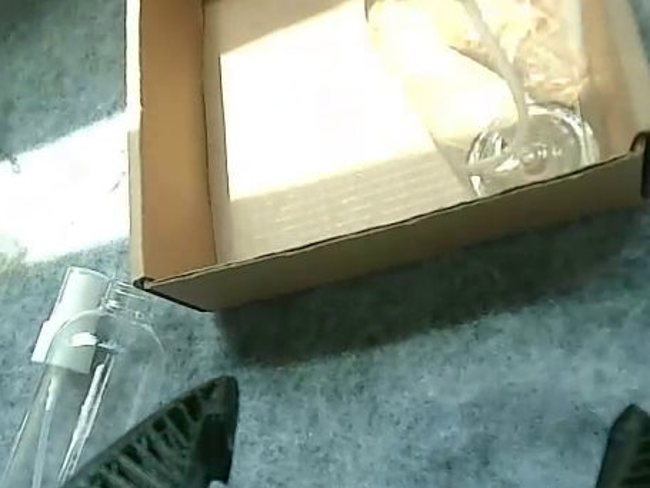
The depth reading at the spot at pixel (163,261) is 21.2 centimetres.
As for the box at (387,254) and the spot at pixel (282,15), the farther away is the spot at pixel (282,15).
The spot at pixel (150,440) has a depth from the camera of 9.8 centimetres.
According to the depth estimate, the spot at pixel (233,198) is 24.6 centimetres from the camera.
